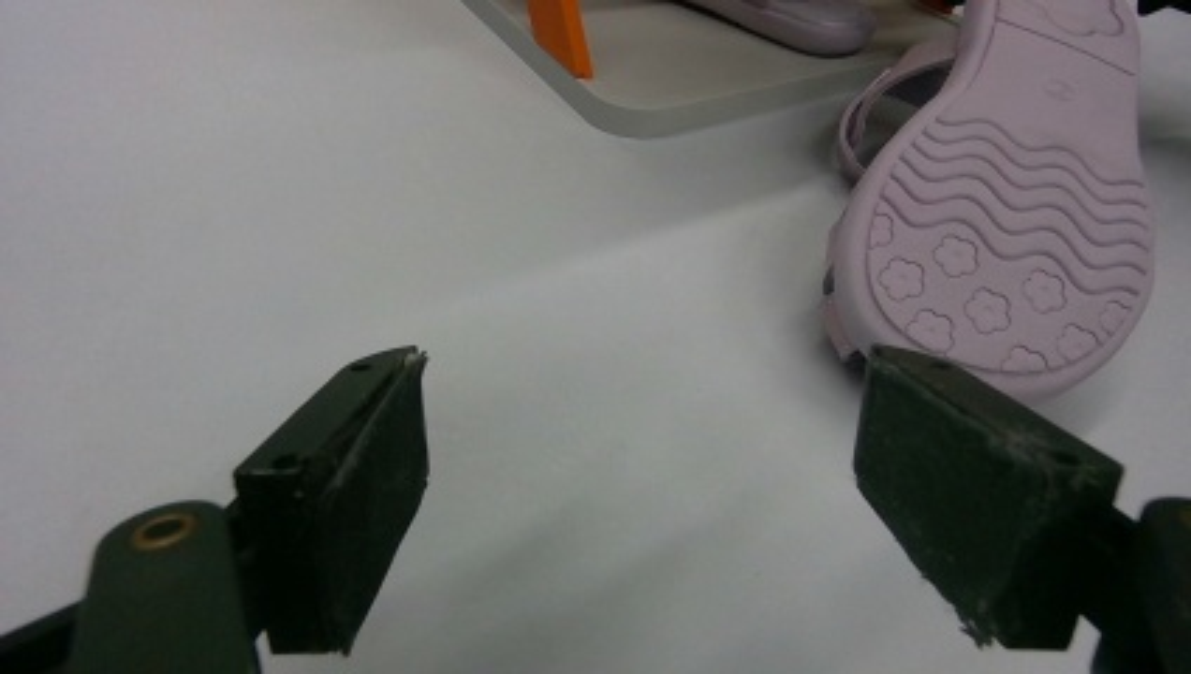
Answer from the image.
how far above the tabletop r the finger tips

I'd estimate 36 mm.

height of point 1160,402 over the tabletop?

It's 0 mm up.

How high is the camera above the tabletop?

It's 123 mm up.

